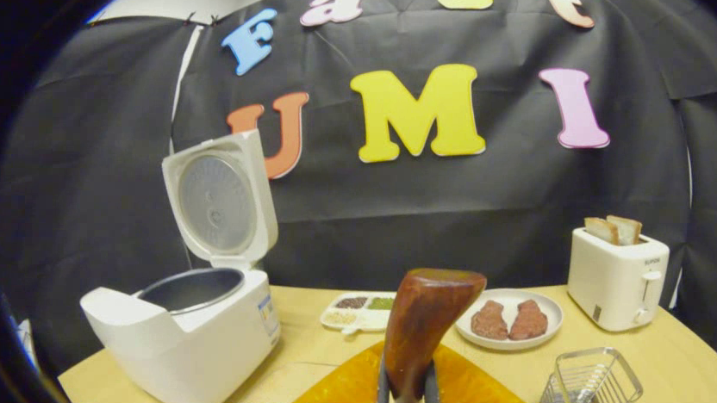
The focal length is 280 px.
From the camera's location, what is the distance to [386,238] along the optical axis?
2.533ft

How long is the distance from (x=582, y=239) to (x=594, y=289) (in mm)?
118

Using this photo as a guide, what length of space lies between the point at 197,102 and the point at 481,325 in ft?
4.07

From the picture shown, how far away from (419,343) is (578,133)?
0.81m

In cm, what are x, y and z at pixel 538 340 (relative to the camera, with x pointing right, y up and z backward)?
(27.0, -23.6, -30.9)

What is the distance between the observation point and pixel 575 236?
437mm

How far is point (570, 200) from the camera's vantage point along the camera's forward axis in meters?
0.61

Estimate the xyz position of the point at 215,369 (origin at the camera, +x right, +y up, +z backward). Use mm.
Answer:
(-189, -222, -252)

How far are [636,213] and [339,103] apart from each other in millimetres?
983

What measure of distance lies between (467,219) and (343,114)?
0.49m

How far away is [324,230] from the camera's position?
32.19 inches

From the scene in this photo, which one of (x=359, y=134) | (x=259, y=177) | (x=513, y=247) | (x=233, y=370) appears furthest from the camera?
(x=359, y=134)

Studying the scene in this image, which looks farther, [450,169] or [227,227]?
[450,169]

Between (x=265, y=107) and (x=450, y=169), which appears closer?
(x=450, y=169)

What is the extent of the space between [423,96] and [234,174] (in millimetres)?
557

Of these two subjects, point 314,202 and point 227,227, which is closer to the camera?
point 227,227

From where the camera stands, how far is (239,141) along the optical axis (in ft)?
1.30

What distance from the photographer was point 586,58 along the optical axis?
0.54 meters

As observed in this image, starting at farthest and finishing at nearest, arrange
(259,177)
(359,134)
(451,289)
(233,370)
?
(359,134)
(259,177)
(233,370)
(451,289)

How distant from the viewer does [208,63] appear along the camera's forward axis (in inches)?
36.93

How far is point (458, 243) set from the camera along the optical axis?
28.18 inches

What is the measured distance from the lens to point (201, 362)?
0.23m

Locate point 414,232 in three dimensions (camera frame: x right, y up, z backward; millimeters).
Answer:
(152, -97, -750)
